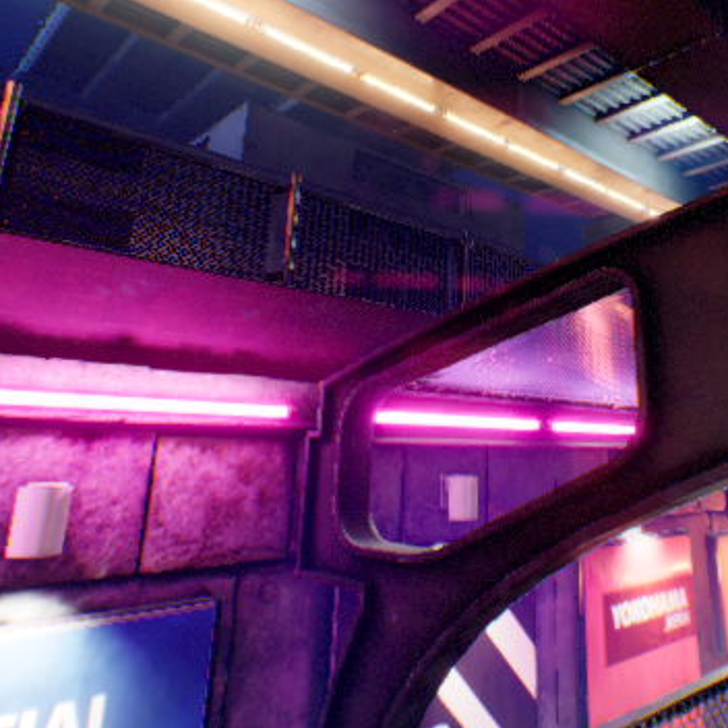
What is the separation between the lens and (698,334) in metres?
2.98

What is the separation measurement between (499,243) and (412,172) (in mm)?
7310

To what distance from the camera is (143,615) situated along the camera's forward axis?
210 inches

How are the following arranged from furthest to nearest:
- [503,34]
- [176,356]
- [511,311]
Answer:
[503,34], [176,356], [511,311]

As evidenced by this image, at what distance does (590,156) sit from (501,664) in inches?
574

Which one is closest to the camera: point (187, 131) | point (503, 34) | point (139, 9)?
point (503, 34)

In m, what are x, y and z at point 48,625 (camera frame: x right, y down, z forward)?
(-1.95, 1.60, 5.02)

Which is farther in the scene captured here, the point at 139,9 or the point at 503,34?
the point at 139,9

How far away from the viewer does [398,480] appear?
6.84 meters

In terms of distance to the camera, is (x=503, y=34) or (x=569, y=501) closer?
(x=569, y=501)

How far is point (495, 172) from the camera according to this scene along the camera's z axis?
23118 millimetres

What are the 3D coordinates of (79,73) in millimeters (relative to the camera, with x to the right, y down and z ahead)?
(-19597, -20529, 47378)

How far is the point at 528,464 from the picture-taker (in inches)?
314

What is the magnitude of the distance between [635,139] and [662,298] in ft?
59.9

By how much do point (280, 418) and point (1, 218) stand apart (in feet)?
8.60

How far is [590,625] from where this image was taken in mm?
8237

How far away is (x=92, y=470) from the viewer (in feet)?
17.3

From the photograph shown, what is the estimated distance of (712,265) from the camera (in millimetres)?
2934

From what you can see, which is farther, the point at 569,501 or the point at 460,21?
the point at 460,21

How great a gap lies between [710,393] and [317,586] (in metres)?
4.25

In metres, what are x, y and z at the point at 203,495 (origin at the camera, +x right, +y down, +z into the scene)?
(-1.19, 0.96, 5.71)

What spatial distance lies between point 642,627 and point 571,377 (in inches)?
131

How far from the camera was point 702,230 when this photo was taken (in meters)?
2.98
